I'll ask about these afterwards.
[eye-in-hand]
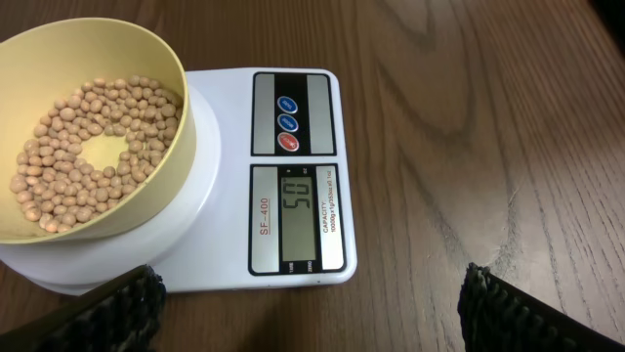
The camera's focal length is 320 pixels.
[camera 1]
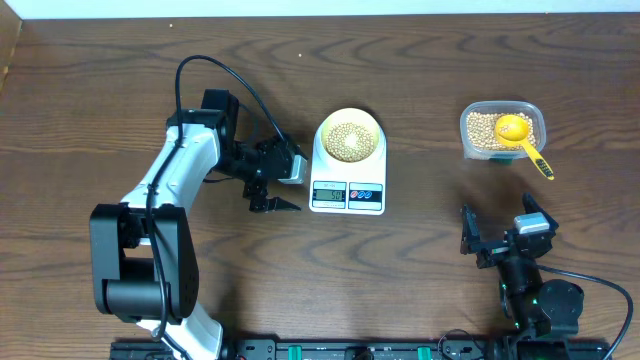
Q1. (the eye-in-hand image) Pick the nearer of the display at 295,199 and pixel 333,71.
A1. display at 295,199

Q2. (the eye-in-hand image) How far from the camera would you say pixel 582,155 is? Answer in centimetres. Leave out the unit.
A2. 22.3

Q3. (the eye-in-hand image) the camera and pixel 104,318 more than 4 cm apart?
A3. Yes

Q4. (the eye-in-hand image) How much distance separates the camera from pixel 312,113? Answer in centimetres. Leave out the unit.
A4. 22.3

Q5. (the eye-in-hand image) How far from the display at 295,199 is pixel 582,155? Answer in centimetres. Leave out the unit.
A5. 20.6

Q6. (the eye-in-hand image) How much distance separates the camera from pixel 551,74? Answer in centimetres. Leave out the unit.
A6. 25.2

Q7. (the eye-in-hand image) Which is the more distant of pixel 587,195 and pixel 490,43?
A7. pixel 490,43

